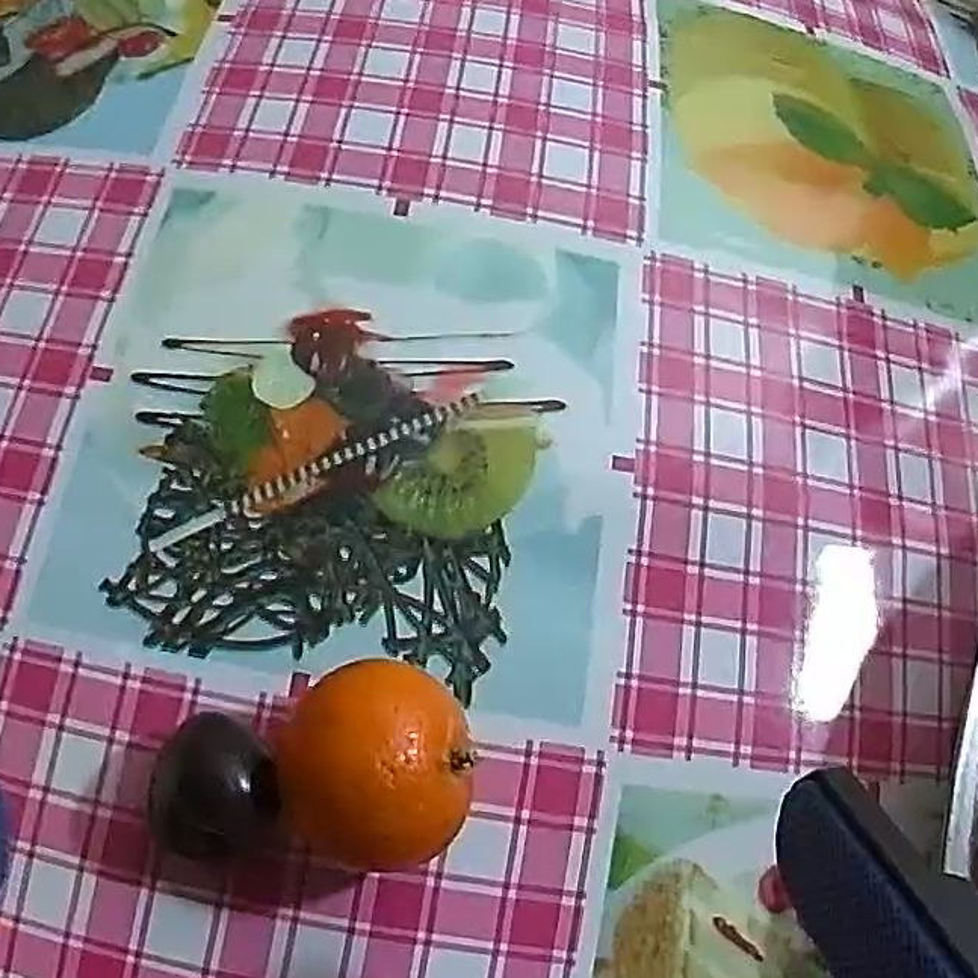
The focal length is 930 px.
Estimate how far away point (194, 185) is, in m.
0.224
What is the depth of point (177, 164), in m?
0.226
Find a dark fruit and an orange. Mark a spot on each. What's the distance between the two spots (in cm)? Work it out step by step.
Dark fruit: at (213, 779), depth: about 14.8 cm
Orange: at (372, 752), depth: about 14.1 cm
Difference across the image: about 2.8 cm
Depth difference = 14.8 - 14.1 = 0.7 cm
Straight-line distance = sqrt(difference across the image^2 + depth difference^2) = sqrt(2.8^2 + 0.7^2) = 2.9 cm
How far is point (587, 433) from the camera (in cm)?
20.1
